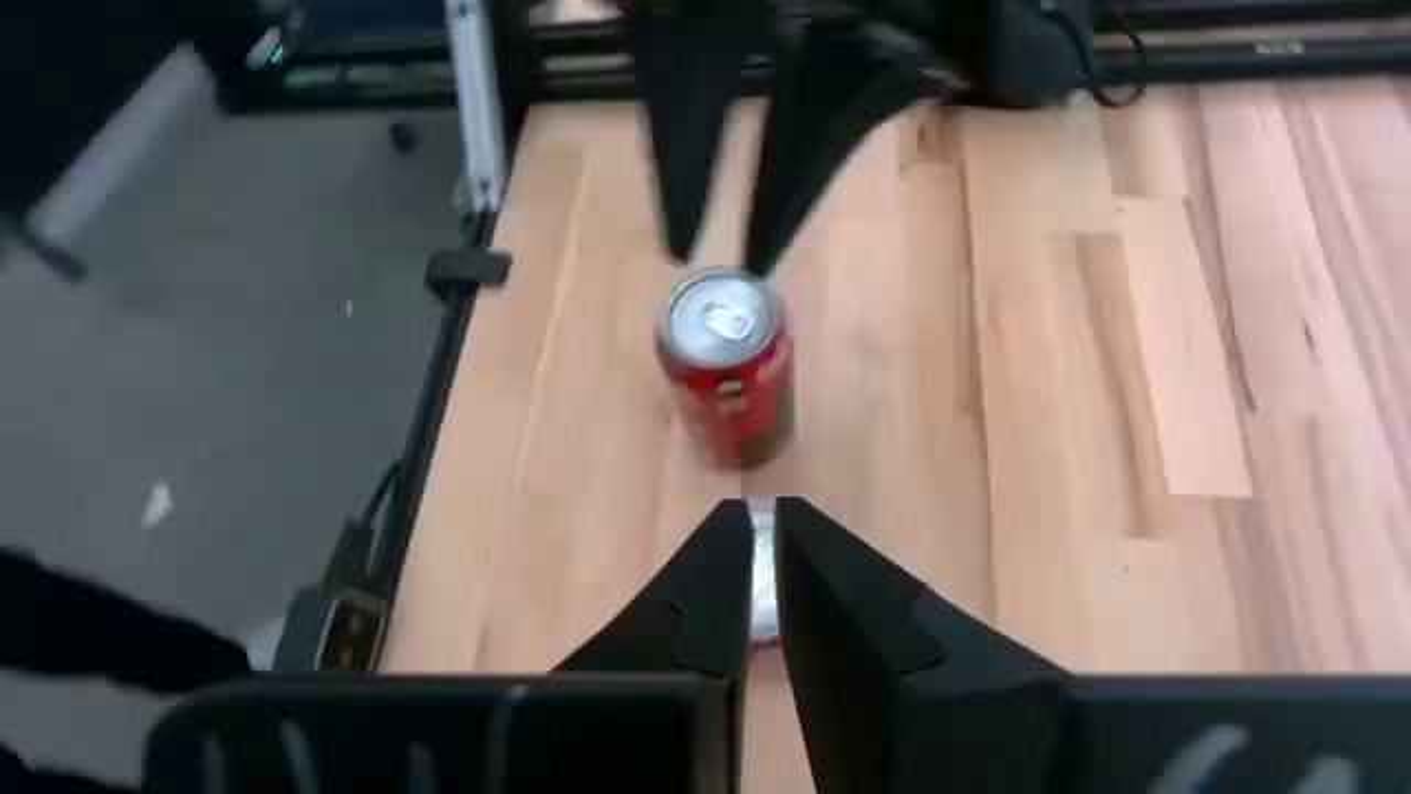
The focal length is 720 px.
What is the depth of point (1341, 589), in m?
0.351
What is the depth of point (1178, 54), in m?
0.499
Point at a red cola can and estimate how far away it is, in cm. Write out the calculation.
Pixel: (722, 329)
Edges: (664, 368), (792, 368)
Size in pixels = 792 - 664 = 128 px
Physical size ≈ 6.0 cm
Distance from the camera = focal length * physical size / size in pixels = 720 * 6.0 / 128 = 33.8 cm
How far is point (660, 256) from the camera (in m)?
0.496
